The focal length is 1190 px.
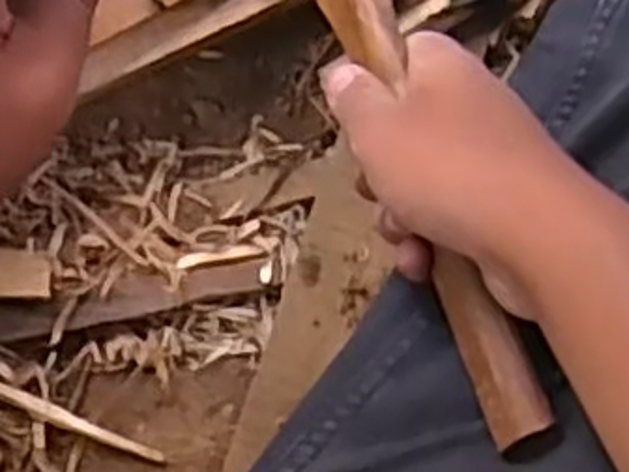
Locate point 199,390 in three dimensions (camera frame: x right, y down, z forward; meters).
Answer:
(-0.059, 0.079, 0.612)

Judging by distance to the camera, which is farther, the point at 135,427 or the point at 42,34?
the point at 135,427

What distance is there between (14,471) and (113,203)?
0.139m

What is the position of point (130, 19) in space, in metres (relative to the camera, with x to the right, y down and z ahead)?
(-0.087, -0.102, 0.559)

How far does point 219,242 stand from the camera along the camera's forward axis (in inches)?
23.90

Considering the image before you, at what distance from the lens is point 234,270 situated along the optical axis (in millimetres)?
610

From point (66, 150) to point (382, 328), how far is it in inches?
8.52

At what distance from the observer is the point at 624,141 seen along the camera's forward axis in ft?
1.500

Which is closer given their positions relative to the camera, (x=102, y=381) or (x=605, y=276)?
(x=605, y=276)

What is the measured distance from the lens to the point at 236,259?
0.609 meters

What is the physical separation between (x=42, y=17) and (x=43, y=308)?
0.244m

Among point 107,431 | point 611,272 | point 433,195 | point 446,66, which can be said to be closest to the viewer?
point 611,272

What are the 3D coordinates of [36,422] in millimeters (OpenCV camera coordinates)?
(-135, 90, 585)

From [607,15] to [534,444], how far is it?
7.71 inches

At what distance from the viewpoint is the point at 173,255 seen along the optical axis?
601mm

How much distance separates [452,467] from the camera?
1.361 feet

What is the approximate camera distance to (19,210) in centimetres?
59.0

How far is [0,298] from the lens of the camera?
0.576m

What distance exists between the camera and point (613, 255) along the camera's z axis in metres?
0.355

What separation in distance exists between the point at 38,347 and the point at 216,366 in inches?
3.55

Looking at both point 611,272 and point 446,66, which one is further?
point 446,66

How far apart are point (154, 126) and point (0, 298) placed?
0.374 ft

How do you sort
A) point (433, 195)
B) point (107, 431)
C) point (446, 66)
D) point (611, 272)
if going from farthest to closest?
point (107, 431) > point (446, 66) > point (433, 195) > point (611, 272)
